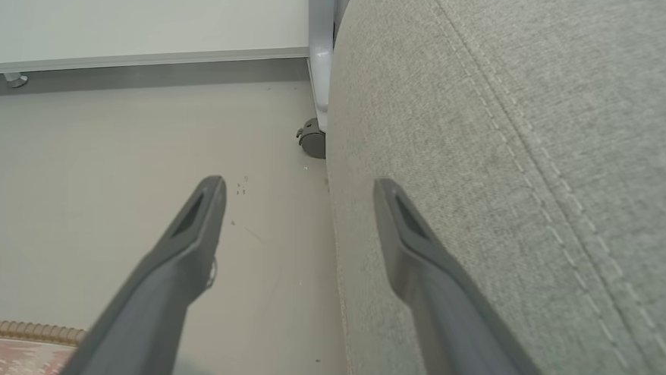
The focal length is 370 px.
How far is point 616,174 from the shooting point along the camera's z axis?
114 millimetres

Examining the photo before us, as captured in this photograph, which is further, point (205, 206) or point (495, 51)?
point (495, 51)

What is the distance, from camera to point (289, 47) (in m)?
0.622

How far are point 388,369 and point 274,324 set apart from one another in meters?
0.266

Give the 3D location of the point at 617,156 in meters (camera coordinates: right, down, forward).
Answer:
(0.082, -0.009, 0.116)

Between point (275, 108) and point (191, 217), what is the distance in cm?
56.2

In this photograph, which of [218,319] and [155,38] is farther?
[155,38]

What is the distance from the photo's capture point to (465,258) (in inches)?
5.20

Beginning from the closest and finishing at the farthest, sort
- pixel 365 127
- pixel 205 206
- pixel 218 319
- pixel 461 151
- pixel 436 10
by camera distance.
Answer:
pixel 205 206, pixel 461 151, pixel 436 10, pixel 365 127, pixel 218 319

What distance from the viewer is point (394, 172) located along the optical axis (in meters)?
0.180

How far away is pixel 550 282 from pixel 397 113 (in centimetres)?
10.5

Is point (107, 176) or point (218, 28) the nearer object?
point (107, 176)

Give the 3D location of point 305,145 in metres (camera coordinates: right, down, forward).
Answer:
(-0.042, -0.063, 0.555)

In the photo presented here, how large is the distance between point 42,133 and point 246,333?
492 mm

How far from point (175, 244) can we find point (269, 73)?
25.88 inches

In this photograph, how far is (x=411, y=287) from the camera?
0.086m

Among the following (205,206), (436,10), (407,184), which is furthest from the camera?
(436,10)

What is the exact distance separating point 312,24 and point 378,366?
531 mm

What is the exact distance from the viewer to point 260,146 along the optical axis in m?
0.571

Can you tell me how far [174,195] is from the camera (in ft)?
1.643

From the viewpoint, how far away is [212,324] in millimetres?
401

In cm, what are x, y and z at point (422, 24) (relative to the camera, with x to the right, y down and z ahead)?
(4.7, -8.7, 19.9)

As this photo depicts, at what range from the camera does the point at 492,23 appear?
0.554 ft
